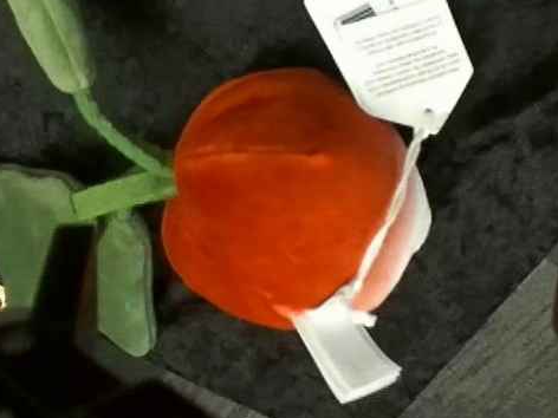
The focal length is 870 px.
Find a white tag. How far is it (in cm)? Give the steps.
Pixel: (355, 366)
Opposite edges: (317, 364), (368, 335)
Apparent size = sqrt((368 - 317)^2 + (364 - 335)^2) = 59 px
Actual size ≈ 1.7 cm
Depth = focal length * actual size / apparent size = 870 * 1.7 / 59 = 25.1 cm
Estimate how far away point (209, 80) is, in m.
0.30
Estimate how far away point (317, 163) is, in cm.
23.9
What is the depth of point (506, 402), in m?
1.49
